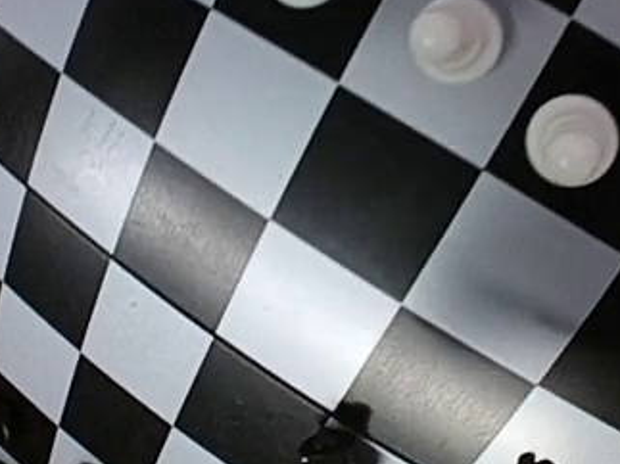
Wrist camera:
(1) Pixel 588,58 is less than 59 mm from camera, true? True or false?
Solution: False.
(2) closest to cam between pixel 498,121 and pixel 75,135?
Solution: pixel 498,121
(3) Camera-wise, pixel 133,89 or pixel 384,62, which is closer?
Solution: pixel 384,62
